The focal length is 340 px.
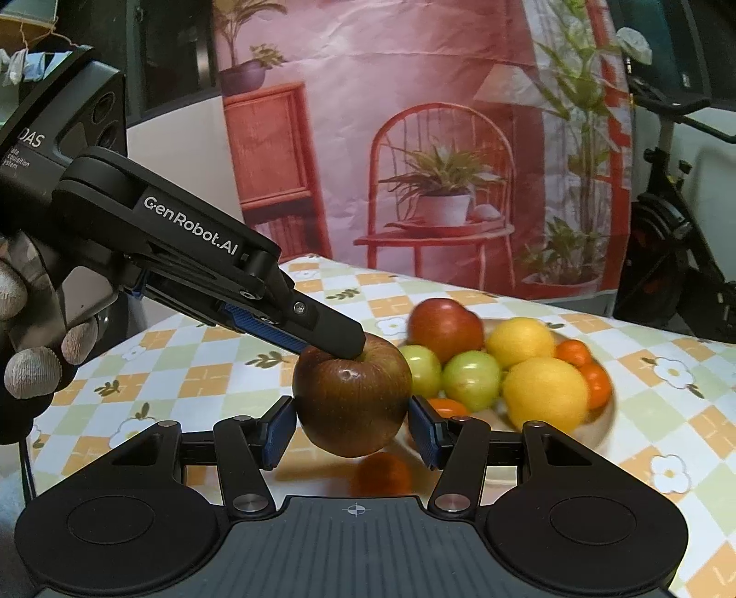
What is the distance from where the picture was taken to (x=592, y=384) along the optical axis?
8.14 inches

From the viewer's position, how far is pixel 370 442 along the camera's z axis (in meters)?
0.134

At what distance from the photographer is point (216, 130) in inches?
38.67

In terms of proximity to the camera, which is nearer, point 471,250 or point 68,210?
point 68,210

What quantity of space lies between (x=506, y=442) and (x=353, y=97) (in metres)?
0.862

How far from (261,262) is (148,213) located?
41 mm

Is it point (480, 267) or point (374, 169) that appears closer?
point (374, 169)

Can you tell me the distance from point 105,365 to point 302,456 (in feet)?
1.124

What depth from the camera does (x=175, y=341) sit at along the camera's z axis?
42.4cm

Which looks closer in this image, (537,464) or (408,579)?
(408,579)

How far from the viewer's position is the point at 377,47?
0.653 meters

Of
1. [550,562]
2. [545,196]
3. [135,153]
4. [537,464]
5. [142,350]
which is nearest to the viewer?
[550,562]

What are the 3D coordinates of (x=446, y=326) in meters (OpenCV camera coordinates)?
(0.076, 0.004, 0.270)

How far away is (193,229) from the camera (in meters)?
0.095

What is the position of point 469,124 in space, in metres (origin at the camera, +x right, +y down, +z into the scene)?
(0.308, -0.519, 0.757)

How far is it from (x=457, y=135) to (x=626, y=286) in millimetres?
884

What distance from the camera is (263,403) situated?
0.980 ft

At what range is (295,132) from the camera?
2.453ft

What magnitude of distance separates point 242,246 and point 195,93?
53.66 inches

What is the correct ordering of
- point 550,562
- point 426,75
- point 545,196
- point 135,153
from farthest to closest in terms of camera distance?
1. point 135,153
2. point 545,196
3. point 426,75
4. point 550,562

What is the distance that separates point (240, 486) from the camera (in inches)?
2.46

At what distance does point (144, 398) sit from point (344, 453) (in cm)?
28.4

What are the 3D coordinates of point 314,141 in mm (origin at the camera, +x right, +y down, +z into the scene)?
(-93, -445, 764)
